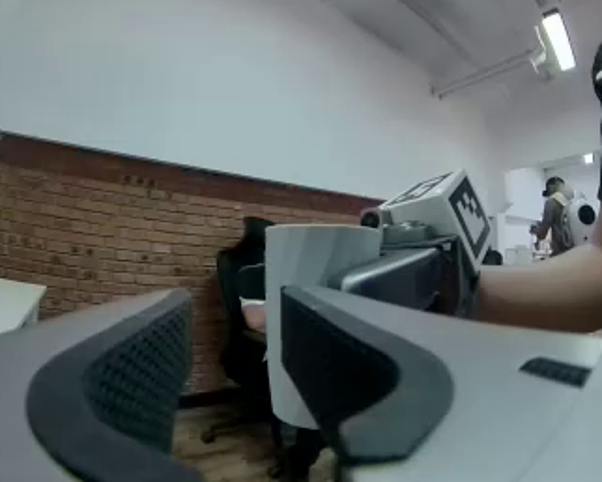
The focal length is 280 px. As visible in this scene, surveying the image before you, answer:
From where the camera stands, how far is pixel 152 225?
1336 millimetres

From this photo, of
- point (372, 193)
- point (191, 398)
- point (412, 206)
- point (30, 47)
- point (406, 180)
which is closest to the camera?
point (412, 206)

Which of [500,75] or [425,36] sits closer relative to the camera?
[425,36]

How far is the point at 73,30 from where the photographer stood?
0.818m

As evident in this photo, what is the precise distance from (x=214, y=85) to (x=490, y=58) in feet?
11.402

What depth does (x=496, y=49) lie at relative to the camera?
8.523 ft

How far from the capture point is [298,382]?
124 mm

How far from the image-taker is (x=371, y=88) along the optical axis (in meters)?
2.172

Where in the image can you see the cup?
[315, 255]

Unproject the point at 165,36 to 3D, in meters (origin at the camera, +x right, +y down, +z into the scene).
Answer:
(-0.703, -1.075, 1.116)

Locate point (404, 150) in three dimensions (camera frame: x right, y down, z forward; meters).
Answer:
(0.971, -0.783, 2.486)

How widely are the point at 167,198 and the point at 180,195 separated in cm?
7.6

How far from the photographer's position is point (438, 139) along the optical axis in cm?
291.9

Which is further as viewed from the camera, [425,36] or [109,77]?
[425,36]

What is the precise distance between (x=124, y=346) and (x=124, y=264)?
145.2cm

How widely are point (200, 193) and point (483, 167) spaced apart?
4.067m

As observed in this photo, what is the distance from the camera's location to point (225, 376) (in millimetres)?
1662

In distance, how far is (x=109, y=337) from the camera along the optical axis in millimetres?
72
